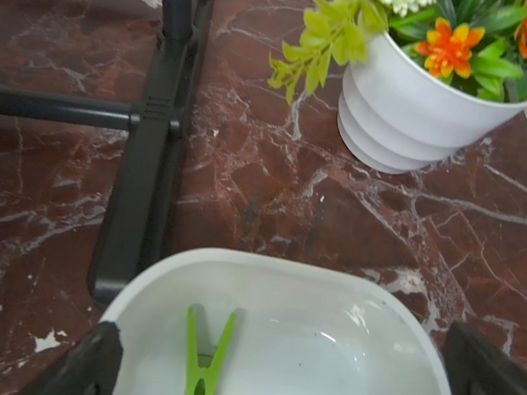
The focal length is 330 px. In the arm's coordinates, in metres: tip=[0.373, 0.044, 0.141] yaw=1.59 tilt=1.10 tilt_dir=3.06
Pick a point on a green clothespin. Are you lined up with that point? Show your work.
Green clothespin: pixel (204, 366)
Where the gripper would land, going straight down: (238, 369)
Error right in the image ≈ -0.020 m
Error up in the image ≈ 0.001 m
Image right, in the arm's axes = (cos(yaw), sin(yaw)) = (cos(1.59), sin(1.59)) = (-0.019, 1.000)
Image up, in the arm's axes = (-sin(yaw), cos(yaw)) = (-1.000, -0.019)
Move = error right × image right + error up × image up = -0.020 × (-0.019, 1.000) + 0.001 × (-1.000, -0.019) = (-0.001, -0.020) m
Target = tip + move = (0.373, 0.044) + (-0.001, -0.020) = (0.372, 0.024) m
Distance to move = √((-0.001)² + (-0.020)²) = 0.02002 m
Lined up (within 0.02 m)? 0.02002 ≥ 0.02, so no
